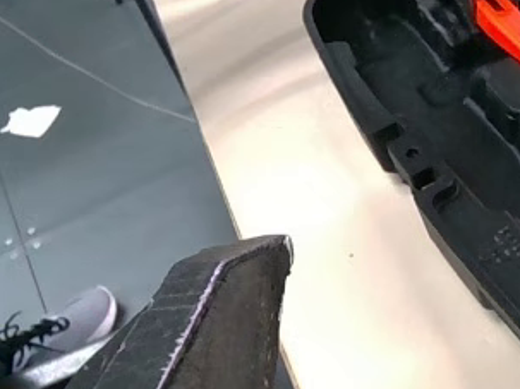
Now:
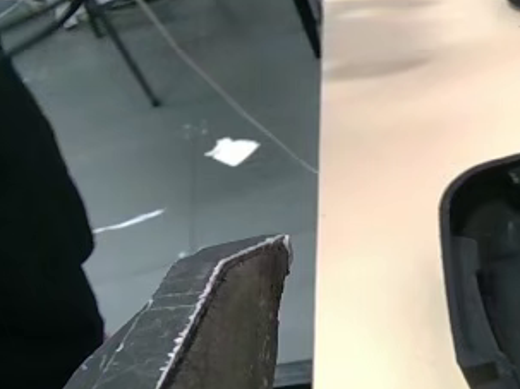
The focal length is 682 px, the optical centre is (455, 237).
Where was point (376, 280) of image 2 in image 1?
[258, 108]
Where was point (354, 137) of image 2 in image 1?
out of view
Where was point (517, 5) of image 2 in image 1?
out of view
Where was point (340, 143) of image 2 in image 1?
[178, 4]
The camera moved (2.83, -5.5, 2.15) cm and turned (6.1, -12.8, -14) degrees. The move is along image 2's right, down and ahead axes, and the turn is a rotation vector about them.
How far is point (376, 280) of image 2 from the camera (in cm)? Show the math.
In image 1: (258, 108)
Lens distortion: small
With the camera's turn undone = (258, 108) rotated by (-6.1, 12.8, 14) degrees = (442, 161)
Parallax in y = 161 - 280 = -119 px
Pixels from centre = 161 - 237 = -76 px
Depth = (focal length * move down - pixels from centre * move ahead) / parallax = (682 * (-5.5) - (-76) * 2.15) / (-119) = (-3751 - (-163.4)) / (-119) = -3587.6 / (-119) = 30.1 cm
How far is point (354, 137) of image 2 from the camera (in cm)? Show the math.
In image 1: out of view, so can't triangulate
Estimated depth ~ 37.5 cm
